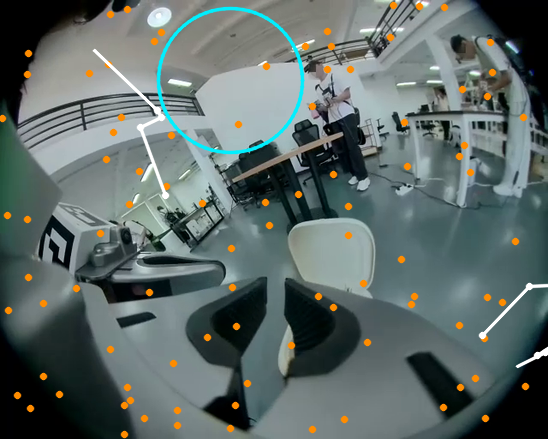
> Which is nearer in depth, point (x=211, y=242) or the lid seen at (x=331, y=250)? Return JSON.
{"result": "lid seen at (x=331, y=250)"}
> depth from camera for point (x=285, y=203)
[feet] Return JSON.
{"result_ft": 5}
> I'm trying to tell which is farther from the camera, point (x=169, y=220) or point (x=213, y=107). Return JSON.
{"result": "point (x=169, y=220)"}
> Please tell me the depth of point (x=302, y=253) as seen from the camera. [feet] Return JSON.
{"result_ft": 1}
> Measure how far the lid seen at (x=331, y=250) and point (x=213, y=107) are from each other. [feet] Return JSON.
{"result_ft": 14}
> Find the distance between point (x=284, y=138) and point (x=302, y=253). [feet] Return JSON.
{"result_ft": 10}
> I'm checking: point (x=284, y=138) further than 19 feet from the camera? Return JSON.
{"result": false}
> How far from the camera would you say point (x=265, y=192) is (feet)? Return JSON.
{"result_ft": 10}
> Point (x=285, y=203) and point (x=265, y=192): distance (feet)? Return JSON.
{"result_ft": 6}
